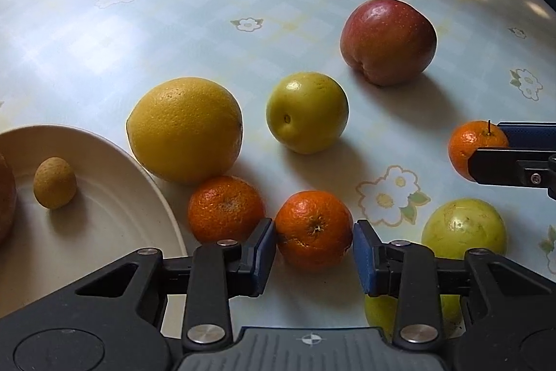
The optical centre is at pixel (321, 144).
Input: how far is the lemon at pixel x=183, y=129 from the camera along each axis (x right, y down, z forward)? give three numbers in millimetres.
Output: -61, -6, 163
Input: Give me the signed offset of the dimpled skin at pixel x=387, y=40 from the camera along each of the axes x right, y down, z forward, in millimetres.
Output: 50, -68, 232
